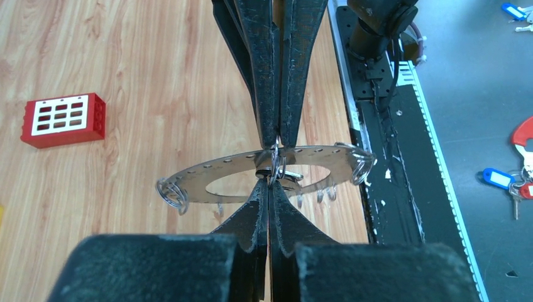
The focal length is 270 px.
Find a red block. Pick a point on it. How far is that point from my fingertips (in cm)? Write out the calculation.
Where the fingertips would meet: pixel (268, 185), depth ≈ 14.9 cm
Red block: pixel (65, 119), depth ≈ 38.4 cm
Forward = object depth − fingertip depth = 38.4 − 14.9 = 23.5 cm
Right of the fingertips ≈ -29.2 cm
Down from the fingertips ≈ -6.7 cm
Total distance = √(forward² + right² + down²) = √(23.5² + (-29.2)² + (-6.7)²) = 38.1 cm
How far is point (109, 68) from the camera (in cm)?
45.4
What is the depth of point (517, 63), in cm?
48.0
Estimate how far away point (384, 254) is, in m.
0.03
